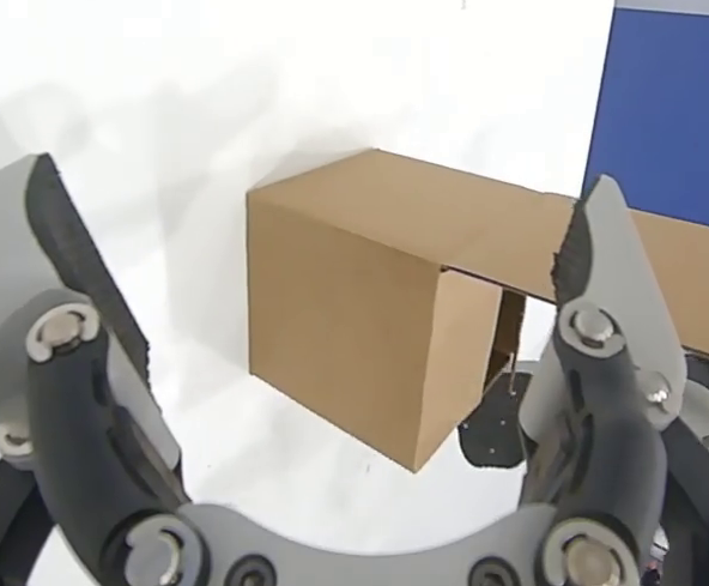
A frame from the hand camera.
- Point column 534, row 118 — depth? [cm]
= 41.3
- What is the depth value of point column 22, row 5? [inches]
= 4.8
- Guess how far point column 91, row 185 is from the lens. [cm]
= 15.6
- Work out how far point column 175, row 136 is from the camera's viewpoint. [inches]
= 6.8
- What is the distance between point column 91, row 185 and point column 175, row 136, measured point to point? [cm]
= 3.0
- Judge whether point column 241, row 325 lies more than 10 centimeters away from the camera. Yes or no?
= yes
